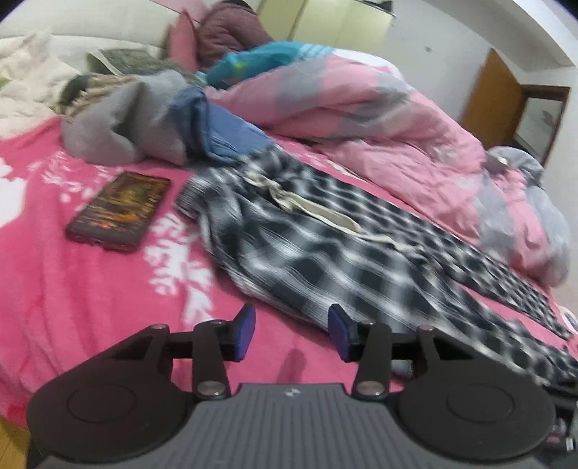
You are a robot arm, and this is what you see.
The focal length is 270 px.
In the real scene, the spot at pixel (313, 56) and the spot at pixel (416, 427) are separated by 89 cm, point to point.
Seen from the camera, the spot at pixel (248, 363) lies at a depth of 16 cm.
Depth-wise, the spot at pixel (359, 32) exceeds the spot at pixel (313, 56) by 95 cm.
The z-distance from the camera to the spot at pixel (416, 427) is 4 cm.
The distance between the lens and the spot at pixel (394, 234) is 43 cm.
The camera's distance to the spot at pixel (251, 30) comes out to 87 cm.
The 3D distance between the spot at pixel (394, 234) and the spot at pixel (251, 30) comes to 105 cm.
